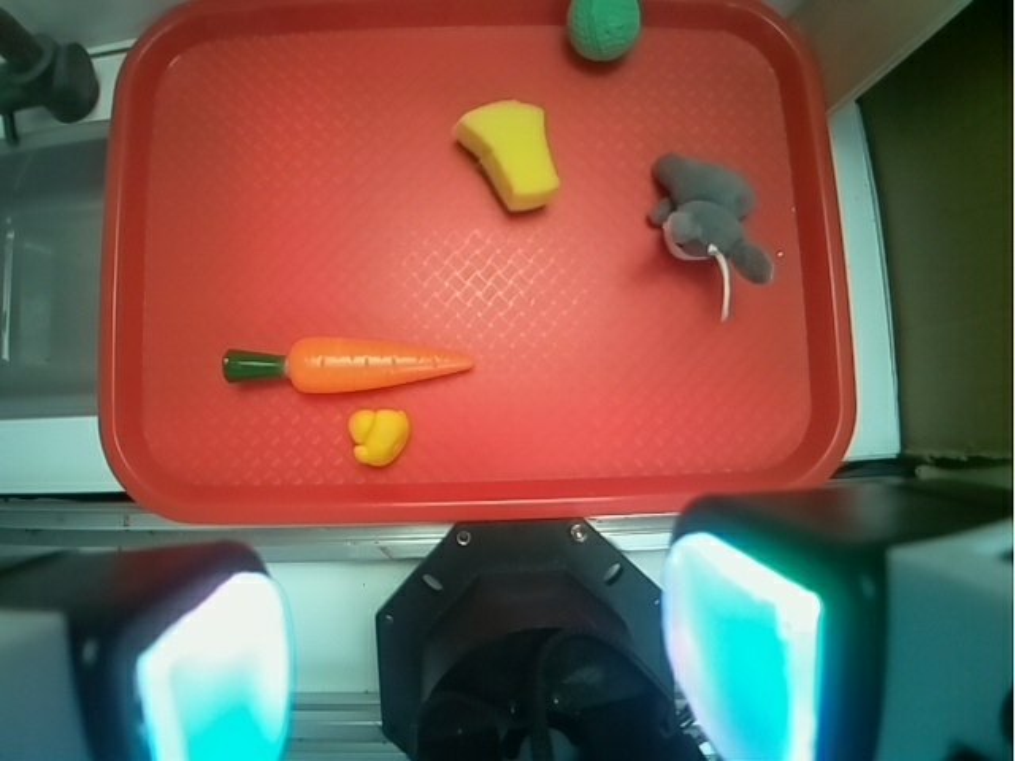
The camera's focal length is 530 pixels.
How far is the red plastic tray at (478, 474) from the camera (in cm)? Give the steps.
Real size ≈ 42.0 cm
Opposite edges: (103, 262), (842, 262)
Apparent size = 842 - 103 = 739 px
Depth = focal length * real size / apparent size = 530 * 42.0 / 739 = 30.1 cm
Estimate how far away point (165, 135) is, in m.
0.301
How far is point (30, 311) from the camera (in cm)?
31.7
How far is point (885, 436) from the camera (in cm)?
30.9
